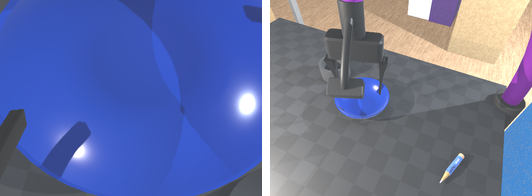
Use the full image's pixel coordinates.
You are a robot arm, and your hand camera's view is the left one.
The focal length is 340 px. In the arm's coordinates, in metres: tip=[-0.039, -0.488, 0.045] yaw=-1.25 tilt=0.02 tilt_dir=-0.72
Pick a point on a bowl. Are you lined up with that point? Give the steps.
Bowl: at (145, 69)
Where the gripper would land: (147, 49)
Offset right in the picture: about 0.000 m
Offset up in the picture: about -0.014 m
Picture right, in the arm's axes = (cos(yaw), sin(yaw)) = (cos(-1.25), sin(-1.25)) = (0.315, -0.949)
Picture up, in the arm's axes = (-sin(yaw), cos(yaw)) = (0.949, 0.315)
Move = offset right * picture right + offset up * picture up = 0.000 * (0.315, -0.949) + (-0.014) * (0.949, 0.315) = (-0.013, -0.004) m
Goal = tip + move = (-0.039, -0.488) + (-0.013, -0.004) = (-0.052, -0.492) m
Distance to move = sqrt((-0.013)^2 + (-0.004)^2) = 0.014 m
Lined up (within 0.02 m)? 0.014 < 0.02, so yes
